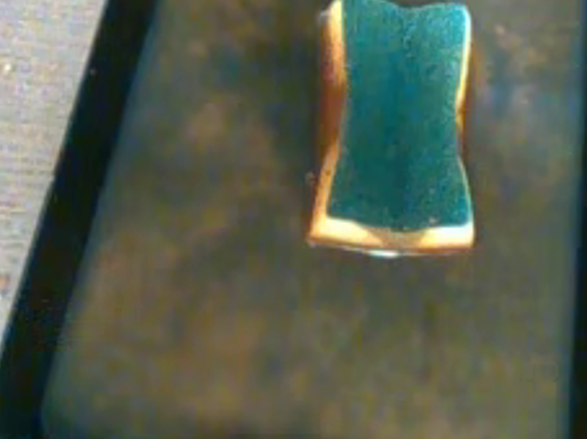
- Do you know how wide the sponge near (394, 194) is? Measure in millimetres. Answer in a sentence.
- The span of the sponge near (394, 194) from edge to edge is 52mm.
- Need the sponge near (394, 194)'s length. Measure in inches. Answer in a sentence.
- The physical length of the sponge near (394, 194) comes to roughly 3.5in.
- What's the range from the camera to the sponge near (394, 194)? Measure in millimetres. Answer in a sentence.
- Looking through the camera, the sponge near (394, 194) is about 280mm away.
